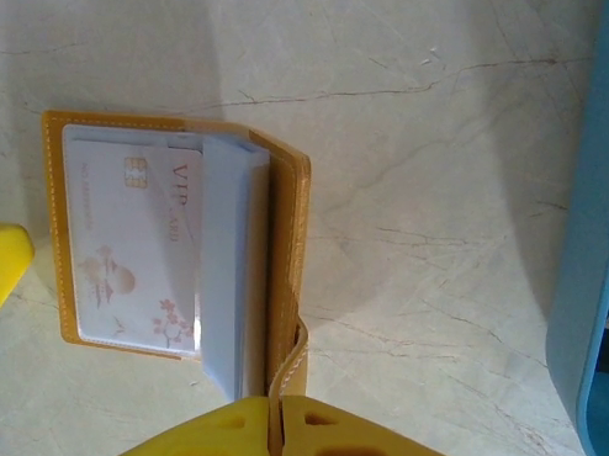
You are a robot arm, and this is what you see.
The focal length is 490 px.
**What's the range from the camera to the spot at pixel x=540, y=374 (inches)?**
~7.3 inches

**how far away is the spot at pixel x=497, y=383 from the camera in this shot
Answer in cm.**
~18.9 centimeters

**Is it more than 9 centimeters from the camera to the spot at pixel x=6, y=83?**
Yes

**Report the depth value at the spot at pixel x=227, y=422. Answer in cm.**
~7.8 centimeters

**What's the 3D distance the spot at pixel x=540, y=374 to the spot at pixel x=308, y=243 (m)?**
~0.099 meters

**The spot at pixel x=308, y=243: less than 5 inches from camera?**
No

